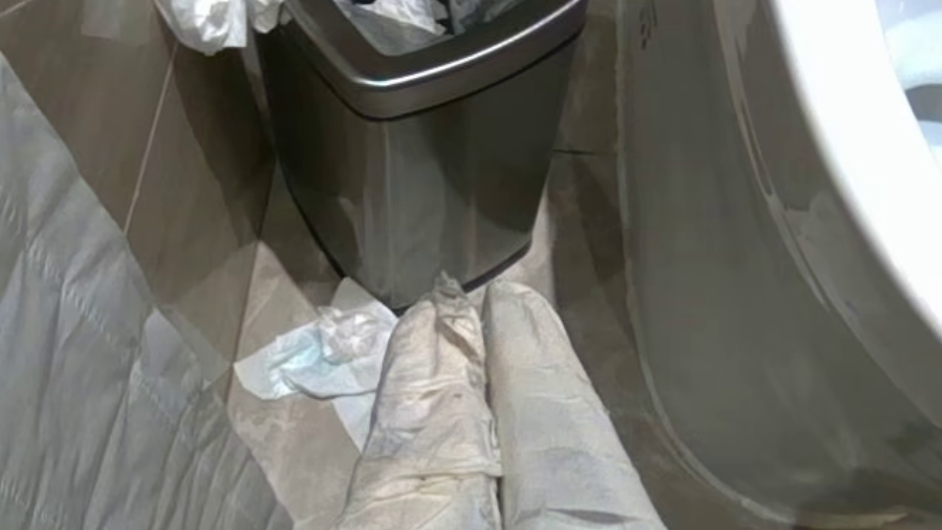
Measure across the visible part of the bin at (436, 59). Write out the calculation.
Actual size ≈ 21.6 cm
Opposite edges: (263, 87), (576, 38)
Size in the image = sqrt((576 - 263)^2 + (87 - 38)^2) = 317 px
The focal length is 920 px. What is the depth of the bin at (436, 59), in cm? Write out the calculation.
Depth = focal length * actual size / size in the image = 920 * 21.6 / 317 = 62.7 cm
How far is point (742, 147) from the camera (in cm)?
49.2
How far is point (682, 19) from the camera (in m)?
0.67
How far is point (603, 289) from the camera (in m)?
0.84
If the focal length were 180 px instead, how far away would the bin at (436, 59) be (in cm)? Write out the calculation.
Depth = focal length * actual size / size in the image = 180 * 21.6 / 317 = 12.3 cm
